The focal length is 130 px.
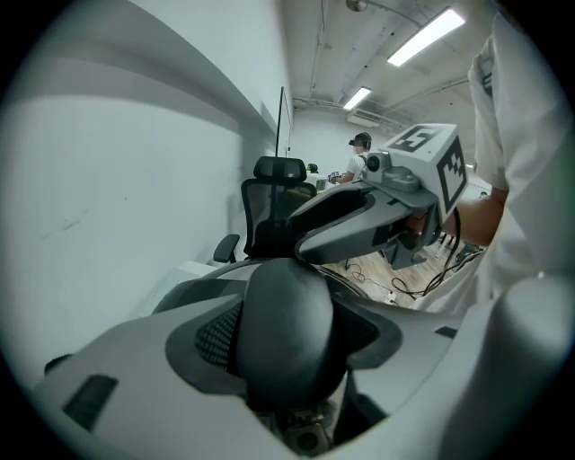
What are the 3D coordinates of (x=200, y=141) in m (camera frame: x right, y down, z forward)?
(-0.413, -0.414, 0.518)

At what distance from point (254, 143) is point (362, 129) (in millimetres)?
4327

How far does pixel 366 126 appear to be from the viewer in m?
3.476

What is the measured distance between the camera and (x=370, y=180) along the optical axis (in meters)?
0.129

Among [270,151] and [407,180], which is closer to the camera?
[407,180]

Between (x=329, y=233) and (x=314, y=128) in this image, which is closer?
(x=329, y=233)

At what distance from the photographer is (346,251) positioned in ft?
0.315

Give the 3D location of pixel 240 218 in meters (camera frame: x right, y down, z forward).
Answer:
(-0.415, -0.082, 1.160)

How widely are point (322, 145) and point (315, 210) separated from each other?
15.415 feet

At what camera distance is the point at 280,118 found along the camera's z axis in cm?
84.5

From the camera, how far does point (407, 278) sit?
1452 millimetres

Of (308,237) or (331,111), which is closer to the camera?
(308,237)

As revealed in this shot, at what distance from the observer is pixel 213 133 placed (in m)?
0.593

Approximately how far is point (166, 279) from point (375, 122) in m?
5.352

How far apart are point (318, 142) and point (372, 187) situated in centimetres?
472.7

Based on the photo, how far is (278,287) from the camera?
0.091 meters

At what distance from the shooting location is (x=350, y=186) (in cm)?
14.3

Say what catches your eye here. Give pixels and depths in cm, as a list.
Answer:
- black dome-shaped knob [288,332]: 6.6 cm
